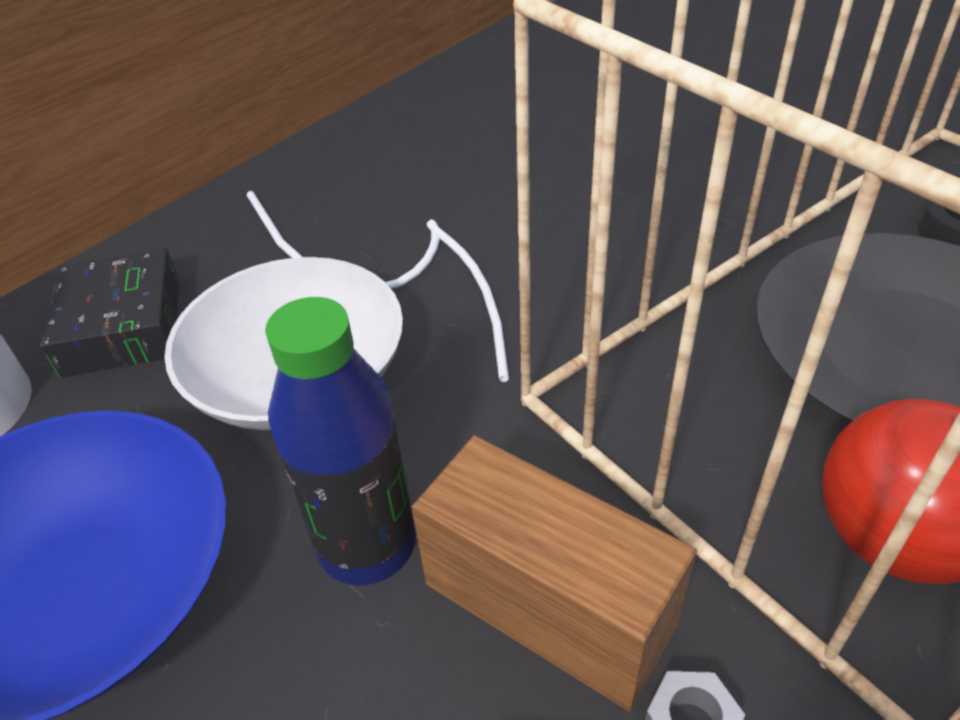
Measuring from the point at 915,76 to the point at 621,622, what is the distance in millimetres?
608

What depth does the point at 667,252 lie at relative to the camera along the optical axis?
21.23 inches

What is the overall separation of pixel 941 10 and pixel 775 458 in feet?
2.248

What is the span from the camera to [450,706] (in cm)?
33.7

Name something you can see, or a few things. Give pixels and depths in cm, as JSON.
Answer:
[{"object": "block", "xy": [553, 567], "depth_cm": 30.7}]

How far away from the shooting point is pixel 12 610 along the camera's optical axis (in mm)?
374

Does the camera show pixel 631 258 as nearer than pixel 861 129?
Yes

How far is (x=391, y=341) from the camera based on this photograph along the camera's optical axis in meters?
0.454

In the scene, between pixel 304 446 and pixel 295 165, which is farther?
pixel 295 165

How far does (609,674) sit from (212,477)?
19.7 centimetres

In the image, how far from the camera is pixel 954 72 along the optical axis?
2.263 feet

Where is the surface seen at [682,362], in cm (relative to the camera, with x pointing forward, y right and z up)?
(31.9, 7.9, -0.1)

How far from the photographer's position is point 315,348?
28.4cm

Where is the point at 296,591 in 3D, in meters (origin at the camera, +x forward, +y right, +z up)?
(0.378, -0.085, -0.107)

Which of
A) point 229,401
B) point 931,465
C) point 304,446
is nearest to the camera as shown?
point 931,465

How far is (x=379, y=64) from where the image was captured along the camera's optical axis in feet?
3.244

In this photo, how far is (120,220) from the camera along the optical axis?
2.665 feet

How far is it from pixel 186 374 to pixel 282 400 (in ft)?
0.543
